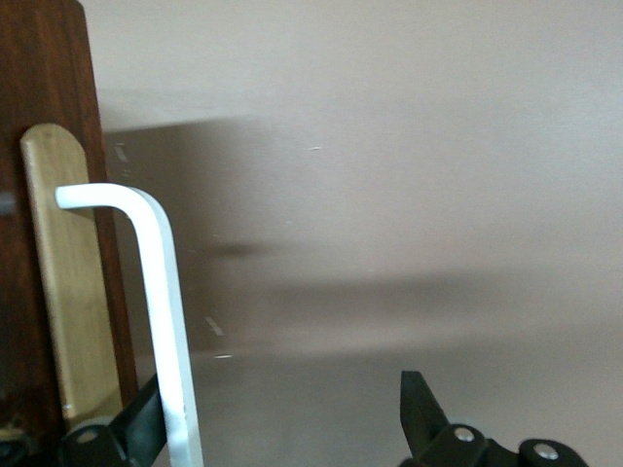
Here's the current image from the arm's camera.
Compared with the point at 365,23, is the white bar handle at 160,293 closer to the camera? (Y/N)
Y

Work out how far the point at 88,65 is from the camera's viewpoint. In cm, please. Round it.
The camera is 15 cm from the point at 88,65.

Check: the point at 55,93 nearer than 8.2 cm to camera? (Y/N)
N

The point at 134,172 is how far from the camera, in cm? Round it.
Close to 27 cm.

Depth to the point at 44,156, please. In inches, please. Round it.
Roughly 5 in from the viewpoint.

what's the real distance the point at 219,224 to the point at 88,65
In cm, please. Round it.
I'd say 14 cm.

